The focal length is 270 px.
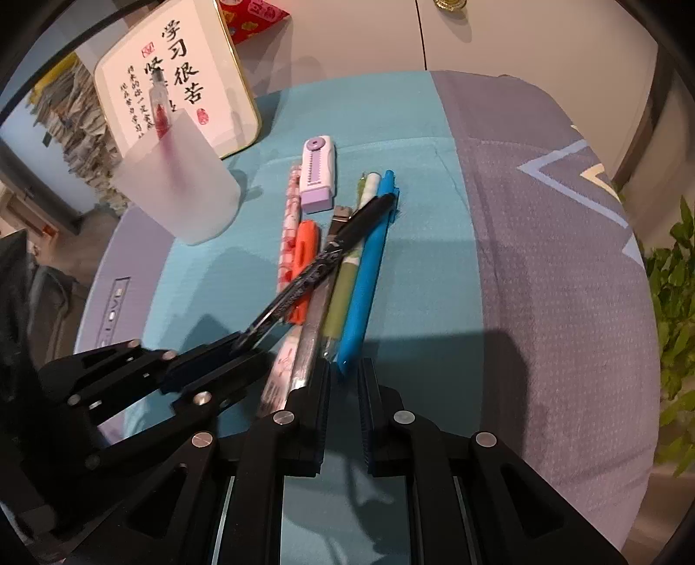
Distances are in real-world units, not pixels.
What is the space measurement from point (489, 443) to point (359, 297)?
9.6cm

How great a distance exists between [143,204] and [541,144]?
0.329 m

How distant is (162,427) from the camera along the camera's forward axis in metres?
0.076

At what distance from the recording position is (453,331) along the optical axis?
129mm

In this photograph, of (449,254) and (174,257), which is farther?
(174,257)

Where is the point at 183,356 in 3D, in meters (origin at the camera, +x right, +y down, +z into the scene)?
(-0.084, 0.031, 0.118)

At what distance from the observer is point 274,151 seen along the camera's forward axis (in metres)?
0.227

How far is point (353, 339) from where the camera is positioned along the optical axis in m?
0.133

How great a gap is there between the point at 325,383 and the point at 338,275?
6.7 cm

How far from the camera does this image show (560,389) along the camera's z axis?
10.1 centimetres

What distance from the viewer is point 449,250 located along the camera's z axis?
146mm

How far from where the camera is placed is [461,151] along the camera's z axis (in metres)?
0.174

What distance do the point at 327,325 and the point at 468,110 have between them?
0.243m

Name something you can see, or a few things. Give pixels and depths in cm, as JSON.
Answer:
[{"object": "pink checked pen", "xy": [291, 217], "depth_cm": 17.4}, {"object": "silver pen", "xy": [313, 330], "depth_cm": 13.7}, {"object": "blue pen", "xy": [369, 270], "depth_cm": 14.6}, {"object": "green pen", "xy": [342, 286], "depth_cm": 14.6}, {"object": "orange highlighter", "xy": [303, 257], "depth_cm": 15.6}]

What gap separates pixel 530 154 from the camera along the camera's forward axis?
15.8 centimetres

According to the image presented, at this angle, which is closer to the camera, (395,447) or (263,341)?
(395,447)

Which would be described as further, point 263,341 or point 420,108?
point 420,108

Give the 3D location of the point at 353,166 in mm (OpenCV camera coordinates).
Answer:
(7, -101, 190)
